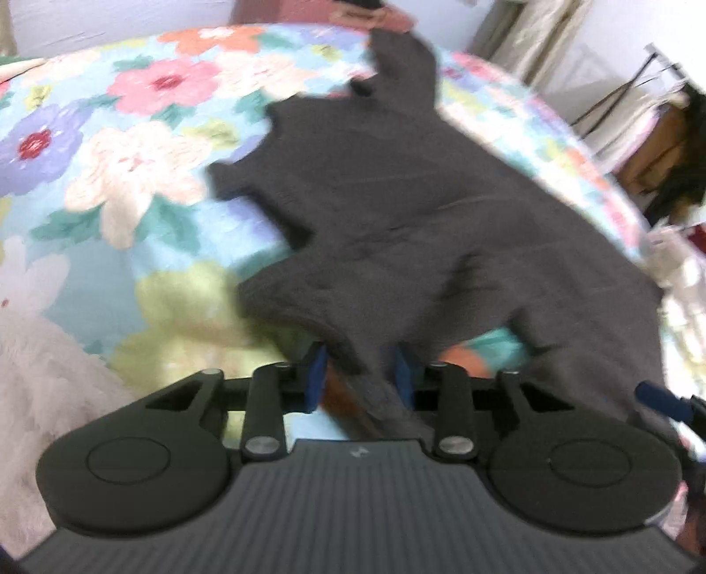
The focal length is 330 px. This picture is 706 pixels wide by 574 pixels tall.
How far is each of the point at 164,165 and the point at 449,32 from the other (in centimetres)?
134.3

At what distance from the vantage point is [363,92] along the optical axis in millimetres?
383

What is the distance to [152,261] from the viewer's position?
0.682 feet

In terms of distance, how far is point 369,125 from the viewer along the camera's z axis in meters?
0.359

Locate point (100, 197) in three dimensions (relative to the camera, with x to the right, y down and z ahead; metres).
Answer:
(-0.221, -0.071, 0.213)

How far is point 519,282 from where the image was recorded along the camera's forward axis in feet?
1.010

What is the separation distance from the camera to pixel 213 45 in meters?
0.386

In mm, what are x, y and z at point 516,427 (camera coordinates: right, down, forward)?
(37, 34, 64)

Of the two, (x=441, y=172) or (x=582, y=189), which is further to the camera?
(x=582, y=189)

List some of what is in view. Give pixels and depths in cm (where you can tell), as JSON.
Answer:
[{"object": "dark grey garment", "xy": [397, 212], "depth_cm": 30.8}, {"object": "floral bedspread", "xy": [132, 146], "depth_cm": 24.5}, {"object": "clothes rack", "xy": [652, 115]}, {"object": "white fluffy blanket", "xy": [39, 361]}]

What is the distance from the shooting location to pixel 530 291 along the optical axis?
1.013 feet

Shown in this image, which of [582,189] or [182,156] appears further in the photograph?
[582,189]

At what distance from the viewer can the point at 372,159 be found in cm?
33.4

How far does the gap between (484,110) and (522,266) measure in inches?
15.05

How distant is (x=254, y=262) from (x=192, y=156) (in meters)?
0.135

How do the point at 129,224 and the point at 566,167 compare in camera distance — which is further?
the point at 566,167

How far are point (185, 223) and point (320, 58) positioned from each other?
15.72 inches

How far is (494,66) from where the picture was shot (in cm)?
105.9
